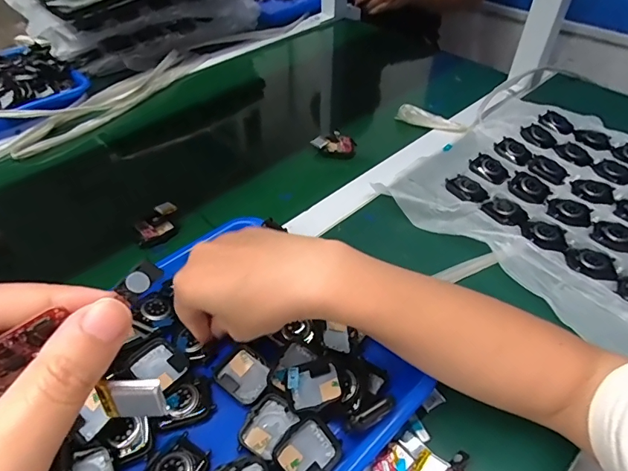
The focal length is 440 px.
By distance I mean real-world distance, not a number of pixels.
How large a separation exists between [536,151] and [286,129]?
5.323 ft

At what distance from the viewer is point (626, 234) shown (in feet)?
1.474

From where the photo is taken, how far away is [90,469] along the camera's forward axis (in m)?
0.292

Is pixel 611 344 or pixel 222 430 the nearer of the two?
pixel 222 430

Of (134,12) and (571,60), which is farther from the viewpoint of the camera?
(571,60)

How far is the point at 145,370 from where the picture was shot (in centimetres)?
33.5

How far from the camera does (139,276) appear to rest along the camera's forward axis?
13.8 centimetres

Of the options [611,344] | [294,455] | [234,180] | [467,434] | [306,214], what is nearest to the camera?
[294,455]

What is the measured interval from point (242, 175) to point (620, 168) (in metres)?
1.941

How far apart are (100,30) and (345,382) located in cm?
66.6

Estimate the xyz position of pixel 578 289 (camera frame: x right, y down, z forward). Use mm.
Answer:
(251, 51, 414)

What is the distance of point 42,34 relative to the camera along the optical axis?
75.6 centimetres

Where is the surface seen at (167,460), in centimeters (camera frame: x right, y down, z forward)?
(-9.8, 15.1, 29.4)

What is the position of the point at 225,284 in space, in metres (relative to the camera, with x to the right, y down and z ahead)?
(-0.055, 0.030, 0.271)

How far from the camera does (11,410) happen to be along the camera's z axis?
0.111m

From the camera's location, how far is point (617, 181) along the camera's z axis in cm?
50.4

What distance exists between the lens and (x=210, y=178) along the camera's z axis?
2318mm

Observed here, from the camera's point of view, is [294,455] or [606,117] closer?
[294,455]

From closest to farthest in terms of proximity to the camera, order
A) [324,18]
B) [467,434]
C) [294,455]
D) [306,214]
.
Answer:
[294,455] < [467,434] < [306,214] < [324,18]

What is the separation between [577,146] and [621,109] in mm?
163

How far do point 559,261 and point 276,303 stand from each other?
315 mm

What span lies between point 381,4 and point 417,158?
61.7cm

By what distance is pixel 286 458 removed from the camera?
0.297 metres
